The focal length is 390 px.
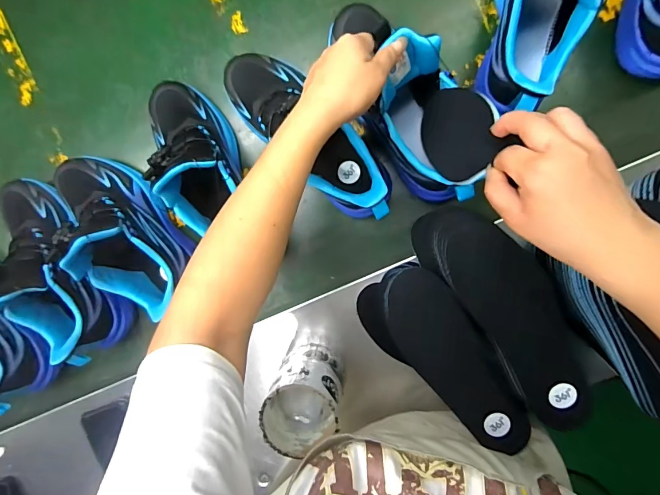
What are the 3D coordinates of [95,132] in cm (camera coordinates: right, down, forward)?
(-32.3, -16.0, 53.4)

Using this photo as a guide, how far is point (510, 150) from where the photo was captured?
0.27 metres

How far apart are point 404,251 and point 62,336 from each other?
0.45m

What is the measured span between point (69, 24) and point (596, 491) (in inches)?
35.26

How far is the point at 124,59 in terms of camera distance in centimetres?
52.1

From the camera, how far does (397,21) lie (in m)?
0.50

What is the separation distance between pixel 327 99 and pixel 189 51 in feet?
1.00

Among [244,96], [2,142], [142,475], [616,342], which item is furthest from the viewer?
[2,142]

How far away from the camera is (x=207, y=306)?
0.26 m

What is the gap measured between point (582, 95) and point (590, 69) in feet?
0.13

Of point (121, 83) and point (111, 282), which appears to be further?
point (121, 83)

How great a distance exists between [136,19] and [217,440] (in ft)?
1.77

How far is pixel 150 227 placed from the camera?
47.3cm

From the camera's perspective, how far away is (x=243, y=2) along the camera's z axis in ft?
1.64

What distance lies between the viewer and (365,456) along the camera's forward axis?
0.27 meters

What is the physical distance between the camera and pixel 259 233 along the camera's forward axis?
277 millimetres

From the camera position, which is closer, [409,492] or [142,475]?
[142,475]

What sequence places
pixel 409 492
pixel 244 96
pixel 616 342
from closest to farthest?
pixel 409 492
pixel 616 342
pixel 244 96

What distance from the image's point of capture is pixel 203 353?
0.26 meters

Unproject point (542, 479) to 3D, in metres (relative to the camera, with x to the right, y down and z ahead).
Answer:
(0.142, 0.155, 0.258)

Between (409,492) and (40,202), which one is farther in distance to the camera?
(40,202)

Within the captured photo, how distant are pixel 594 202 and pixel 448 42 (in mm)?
359

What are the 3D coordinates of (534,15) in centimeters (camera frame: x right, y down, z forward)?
(24.4, -27.6, 46.0)
